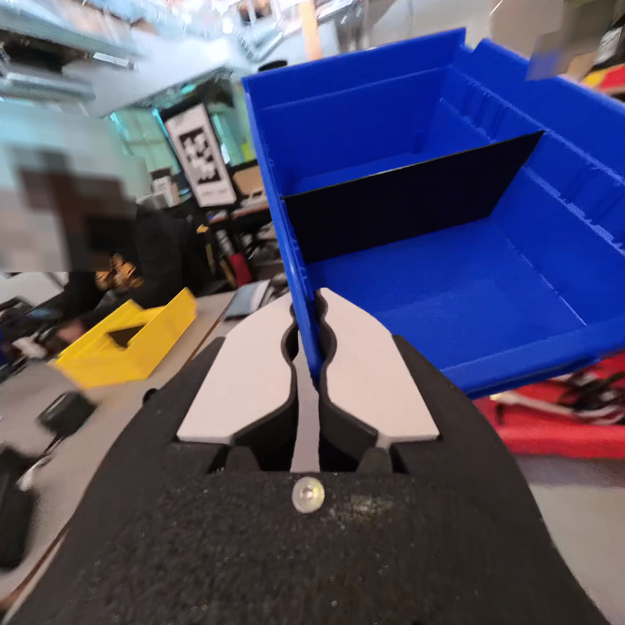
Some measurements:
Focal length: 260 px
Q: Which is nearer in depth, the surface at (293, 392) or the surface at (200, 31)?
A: The surface at (293, 392).
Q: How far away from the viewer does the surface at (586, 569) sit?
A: About 22.0 cm from the camera.
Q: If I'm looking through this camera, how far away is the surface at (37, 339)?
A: That's 76.6 cm.
